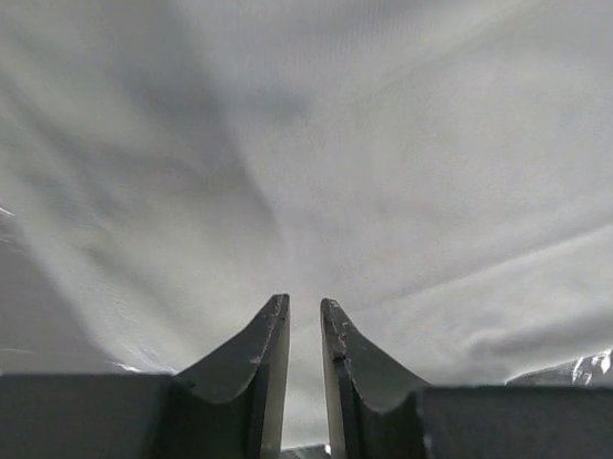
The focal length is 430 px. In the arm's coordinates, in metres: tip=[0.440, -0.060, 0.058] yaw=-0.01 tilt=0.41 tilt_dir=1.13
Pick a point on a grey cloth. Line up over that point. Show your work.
Grey cloth: at (425, 153)
Spot straight below the gripper: (287, 245)
Gap right in the picture ≈ 0.057 m
Gap up in the picture ≈ 0.040 m
Picture right, in the arm's axes = (cos(yaw), sin(yaw)) = (cos(-0.01), sin(-0.01)) = (1.000, -0.010)
Picture up, in the arm's axes = (-sin(yaw), cos(yaw)) = (0.010, 1.000)
Move = gap right * picture right + gap up * picture up = 0.057 * (1.000, -0.010) + 0.040 * (0.010, 1.000) = (0.057, 0.039) m
New position = tip + move = (0.440, -0.060) + (0.057, 0.039) = (0.497, -0.021) m
Length of the move = sqrt(0.057^2 + 0.039^2) = 0.069 m
Lined up before moving (within 0.02 m)? 0.069 >= 0.02, so no
